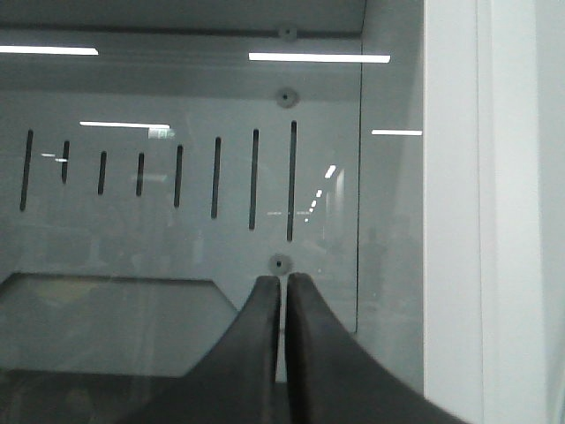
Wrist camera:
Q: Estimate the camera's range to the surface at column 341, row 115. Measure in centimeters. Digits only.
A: 115.7
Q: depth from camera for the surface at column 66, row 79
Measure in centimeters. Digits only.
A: 116.7
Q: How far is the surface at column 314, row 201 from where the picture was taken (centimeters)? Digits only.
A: 110.8
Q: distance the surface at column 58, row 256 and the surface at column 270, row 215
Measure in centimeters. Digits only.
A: 53.0
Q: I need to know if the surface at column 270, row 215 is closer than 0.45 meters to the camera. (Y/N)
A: N.
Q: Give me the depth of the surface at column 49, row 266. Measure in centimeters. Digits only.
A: 108.3
